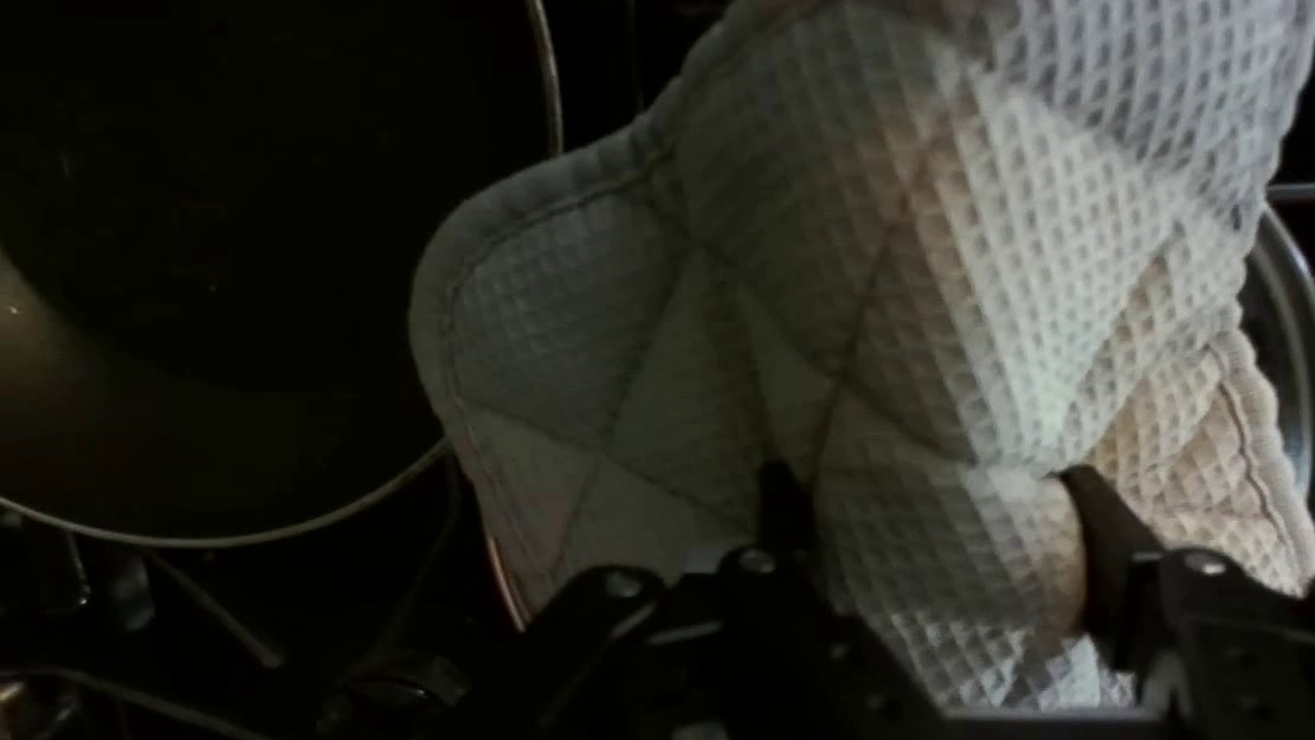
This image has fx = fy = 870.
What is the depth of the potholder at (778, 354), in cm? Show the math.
Actual span ~ 15.8 cm
Endpoints: (413, 354), (1251, 354)
Span in the image = 1251 - 413 = 838 px
Depth = focal length * actual span / span in the image = 870 * 15.8 / 838 = 16.4 cm
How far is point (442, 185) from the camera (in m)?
0.228
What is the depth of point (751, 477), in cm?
15.6
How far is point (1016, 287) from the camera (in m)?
0.126
